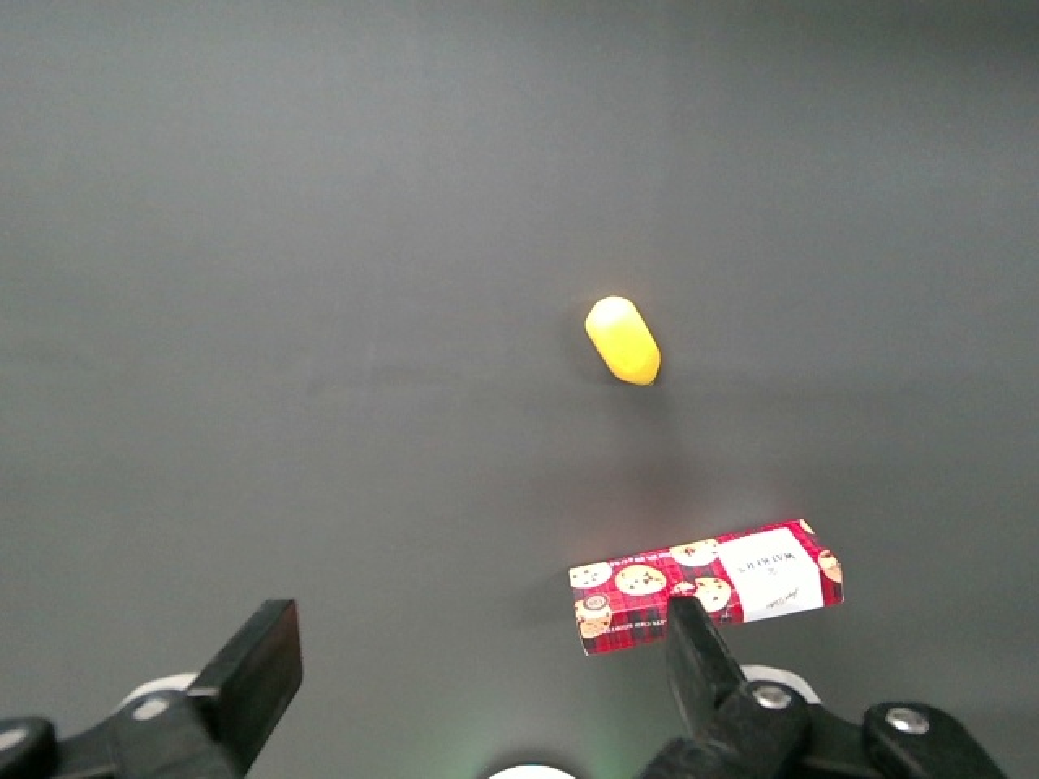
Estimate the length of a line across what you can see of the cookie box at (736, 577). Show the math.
Real size ~ 25.5 cm
Opposite edges: (574, 612), (835, 557)
Size in pixels = sqrt((835 - 574)**2 + (612 - 557)**2) = 267 px
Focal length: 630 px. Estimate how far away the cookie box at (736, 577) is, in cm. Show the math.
Distance from the camera = focal length * real size / size in pixels = 630 * 25.5 / 267 = 60.2 cm
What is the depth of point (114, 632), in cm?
65.0
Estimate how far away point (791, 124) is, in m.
0.542
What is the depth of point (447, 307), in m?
0.578
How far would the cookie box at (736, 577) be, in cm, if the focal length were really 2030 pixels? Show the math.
Distance from the camera = focal length * real size / size in pixels = 2030 * 25.5 / 267 = 193.9 cm
